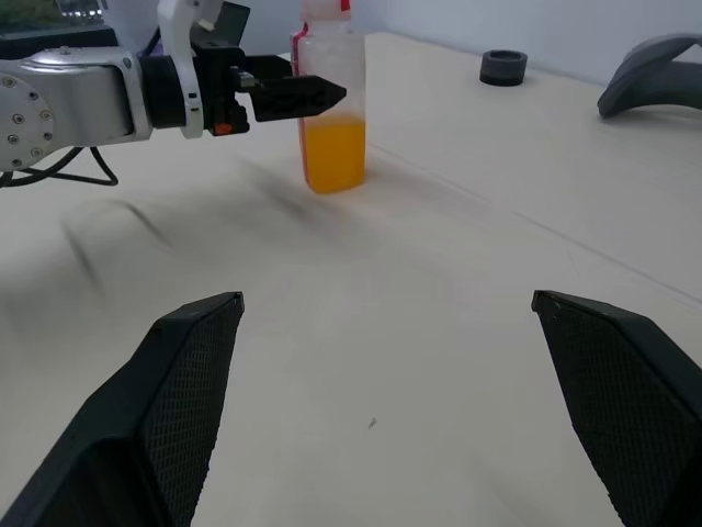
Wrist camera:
Q: What is the distance between the camera and the spot at pixel (x=510, y=205)?
A: Approximately 0.370 metres
Q: What's the camera depth reading for the spot at pixel (x=173, y=502)?
A: Approximately 0.063 metres
Q: Give me the depth of the spot at pixel (x=32, y=63).
A: Approximately 0.256 metres
